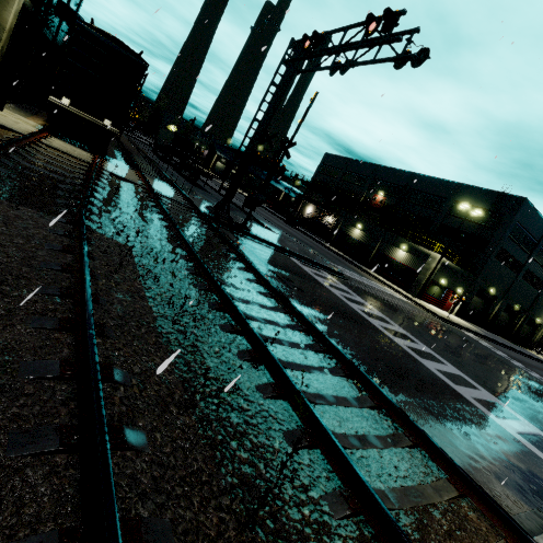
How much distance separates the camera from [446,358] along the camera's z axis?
45.2ft

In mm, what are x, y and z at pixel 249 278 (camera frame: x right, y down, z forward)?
(-572, 180, 9689)

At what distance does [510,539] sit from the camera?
152 inches

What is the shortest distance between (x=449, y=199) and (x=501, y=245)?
30.3ft

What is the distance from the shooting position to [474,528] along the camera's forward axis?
392cm

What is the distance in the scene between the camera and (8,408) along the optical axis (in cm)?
274

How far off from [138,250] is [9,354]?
479 cm

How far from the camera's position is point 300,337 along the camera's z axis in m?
7.24

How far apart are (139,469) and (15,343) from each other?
5.68 ft

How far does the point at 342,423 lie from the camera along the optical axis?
15.6 ft

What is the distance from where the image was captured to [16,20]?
16.3 metres

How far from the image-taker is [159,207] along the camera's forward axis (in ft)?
41.0

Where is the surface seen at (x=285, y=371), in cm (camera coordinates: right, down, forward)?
(21, 136, 482)

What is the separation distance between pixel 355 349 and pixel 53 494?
7.53 m

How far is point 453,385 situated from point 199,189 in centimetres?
2842

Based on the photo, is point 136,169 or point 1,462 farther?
point 136,169

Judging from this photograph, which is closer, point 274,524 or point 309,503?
point 274,524

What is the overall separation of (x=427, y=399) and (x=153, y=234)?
25.9 feet

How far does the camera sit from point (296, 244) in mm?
24621

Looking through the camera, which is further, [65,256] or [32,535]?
[65,256]

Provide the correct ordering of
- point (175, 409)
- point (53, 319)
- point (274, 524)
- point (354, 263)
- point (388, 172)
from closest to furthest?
point (274, 524)
point (175, 409)
point (53, 319)
point (354, 263)
point (388, 172)

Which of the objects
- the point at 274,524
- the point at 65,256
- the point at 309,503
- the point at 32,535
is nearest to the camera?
the point at 32,535

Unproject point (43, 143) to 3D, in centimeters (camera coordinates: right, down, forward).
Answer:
(-820, -465, 1332)
